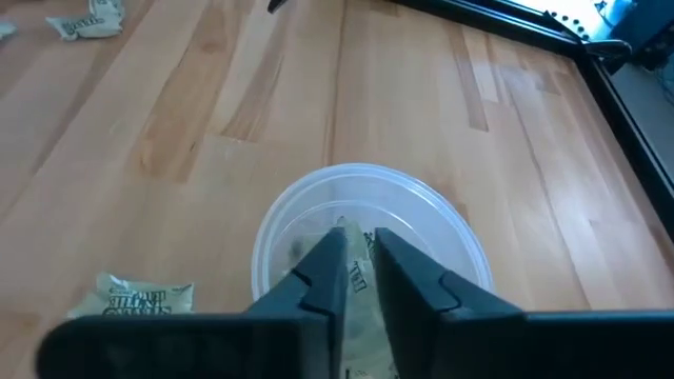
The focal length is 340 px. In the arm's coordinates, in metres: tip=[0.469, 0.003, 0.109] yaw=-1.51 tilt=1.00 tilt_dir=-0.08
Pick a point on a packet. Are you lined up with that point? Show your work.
Packet: at (356, 276)
Spot straight below the gripper: (310, 333)
Gap right in the image ≈ 0.007 m
Gap up in the image ≈ 0.007 m
Image right, in the arm's axes = (cos(yaw), sin(yaw)) = (cos(-1.51), sin(-1.51)) = (0.061, -0.998)
Image up, in the arm's axes = (-sin(yaw), cos(yaw)) = (0.998, 0.061)
Move = gap right × image right + gap up × image up = 0.007 × (0.061, -0.998) + 0.007 × (0.998, 0.061) = (0.007, -0.007) m
Goal = tip + move = (0.469, 0.003) + (0.007, -0.007) = (0.476, -0.004) m
Distance to move = √(0.007² + (-0.007)²) = 0.010 m
Lined up (within 0.02 m)? 0.010 < 0.02, so yes
